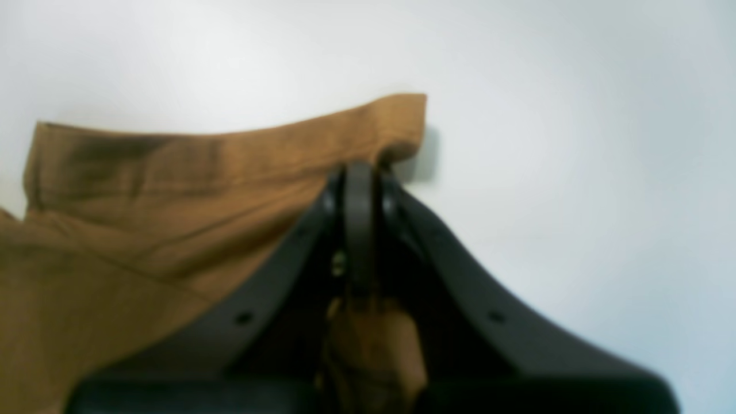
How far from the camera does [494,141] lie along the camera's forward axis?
14.0 centimetres

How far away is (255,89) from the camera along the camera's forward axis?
0.140 meters

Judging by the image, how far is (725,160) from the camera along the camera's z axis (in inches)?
5.53

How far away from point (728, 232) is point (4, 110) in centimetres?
33.2

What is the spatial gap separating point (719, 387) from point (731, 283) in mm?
49

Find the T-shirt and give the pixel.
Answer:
(144, 218)

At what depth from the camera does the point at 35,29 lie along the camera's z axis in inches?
5.40

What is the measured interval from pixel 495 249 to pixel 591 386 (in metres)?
0.105

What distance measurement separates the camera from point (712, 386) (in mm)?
143

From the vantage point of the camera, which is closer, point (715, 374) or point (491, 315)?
point (491, 315)

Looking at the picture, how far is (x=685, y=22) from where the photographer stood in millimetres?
141

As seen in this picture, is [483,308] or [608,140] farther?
[608,140]

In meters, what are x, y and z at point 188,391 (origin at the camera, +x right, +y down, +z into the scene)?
(-0.021, 0.022, 0.037)

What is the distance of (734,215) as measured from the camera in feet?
0.463

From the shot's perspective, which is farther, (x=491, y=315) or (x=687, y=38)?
(x=687, y=38)

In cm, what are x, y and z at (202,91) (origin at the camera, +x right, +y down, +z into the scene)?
(-7.4, -5.2, 13.9)

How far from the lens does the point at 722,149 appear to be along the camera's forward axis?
14.1 centimetres
